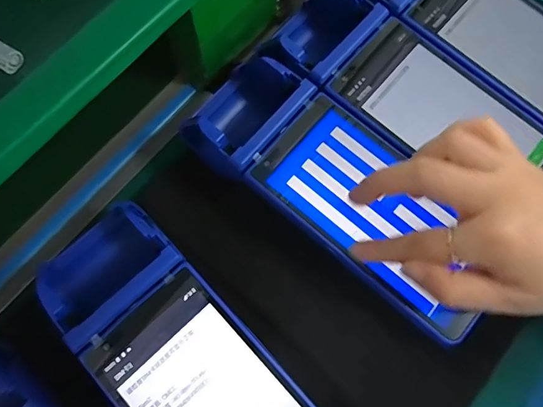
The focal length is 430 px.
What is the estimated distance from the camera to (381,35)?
309 mm

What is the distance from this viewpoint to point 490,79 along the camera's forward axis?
0.306 m

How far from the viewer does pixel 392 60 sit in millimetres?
303

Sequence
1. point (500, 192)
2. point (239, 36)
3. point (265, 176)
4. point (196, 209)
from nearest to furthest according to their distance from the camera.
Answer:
point (500, 192), point (265, 176), point (196, 209), point (239, 36)

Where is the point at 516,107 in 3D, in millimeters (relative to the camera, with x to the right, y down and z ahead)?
(165, -66, 305)

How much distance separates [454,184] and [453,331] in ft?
0.306

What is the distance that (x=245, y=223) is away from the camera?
0.998 ft

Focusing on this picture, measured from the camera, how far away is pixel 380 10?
0.308m

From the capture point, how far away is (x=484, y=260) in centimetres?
21.8

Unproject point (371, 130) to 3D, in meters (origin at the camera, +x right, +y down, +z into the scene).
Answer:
(0.065, -0.049, 0.288)

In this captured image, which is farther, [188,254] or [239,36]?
[239,36]

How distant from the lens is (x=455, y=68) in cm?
30.9

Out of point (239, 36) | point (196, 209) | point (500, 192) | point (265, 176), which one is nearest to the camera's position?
point (500, 192)

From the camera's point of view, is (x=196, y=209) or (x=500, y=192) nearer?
(x=500, y=192)

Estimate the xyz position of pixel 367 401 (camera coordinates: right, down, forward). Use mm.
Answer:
(57, 120, 266)

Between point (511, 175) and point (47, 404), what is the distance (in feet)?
0.891

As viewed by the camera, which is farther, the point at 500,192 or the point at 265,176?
the point at 265,176

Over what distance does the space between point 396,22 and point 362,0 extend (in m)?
0.029

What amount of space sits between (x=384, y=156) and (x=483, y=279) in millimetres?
97

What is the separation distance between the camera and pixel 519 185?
0.737 ft

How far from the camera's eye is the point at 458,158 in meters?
0.230

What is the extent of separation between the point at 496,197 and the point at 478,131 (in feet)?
0.129
